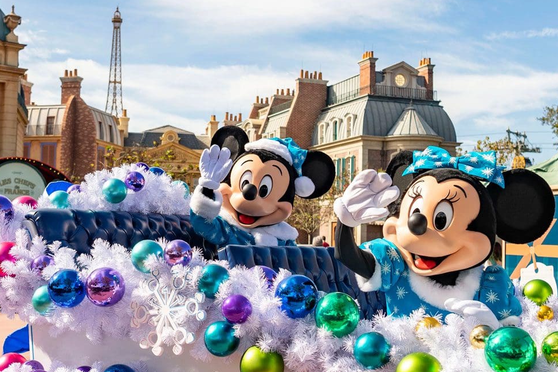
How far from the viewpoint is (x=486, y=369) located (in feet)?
7.72

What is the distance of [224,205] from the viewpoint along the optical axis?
202 inches

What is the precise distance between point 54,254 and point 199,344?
1.19 metres

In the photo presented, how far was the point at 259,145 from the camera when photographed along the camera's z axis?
202 inches

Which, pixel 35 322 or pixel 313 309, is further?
pixel 35 322

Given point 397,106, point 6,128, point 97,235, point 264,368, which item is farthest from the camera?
point 397,106

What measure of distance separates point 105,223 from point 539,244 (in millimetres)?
4803

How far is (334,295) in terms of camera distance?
270 centimetres

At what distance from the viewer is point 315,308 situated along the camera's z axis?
275cm

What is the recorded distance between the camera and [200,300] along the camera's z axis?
2.90 meters

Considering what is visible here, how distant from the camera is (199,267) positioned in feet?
9.94

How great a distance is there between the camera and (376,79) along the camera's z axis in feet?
93.6

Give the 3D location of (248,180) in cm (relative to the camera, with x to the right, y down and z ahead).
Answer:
(-24, -4, 498)

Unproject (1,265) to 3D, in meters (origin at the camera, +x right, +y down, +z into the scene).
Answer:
(-1.48, 0.42, 3.37)

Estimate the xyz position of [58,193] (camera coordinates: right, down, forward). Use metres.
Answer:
(-1.71, 0.06, 4.91)

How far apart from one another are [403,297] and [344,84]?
89.9 feet

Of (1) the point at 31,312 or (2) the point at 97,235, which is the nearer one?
(1) the point at 31,312

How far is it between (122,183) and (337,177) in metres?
22.0

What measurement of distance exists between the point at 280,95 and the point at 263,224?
2974cm

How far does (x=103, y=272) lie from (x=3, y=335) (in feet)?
14.8

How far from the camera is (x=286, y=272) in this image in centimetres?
296

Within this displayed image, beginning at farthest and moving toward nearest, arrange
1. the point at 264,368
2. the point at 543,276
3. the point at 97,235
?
the point at 543,276
the point at 97,235
the point at 264,368

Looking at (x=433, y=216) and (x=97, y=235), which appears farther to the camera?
(x=97, y=235)
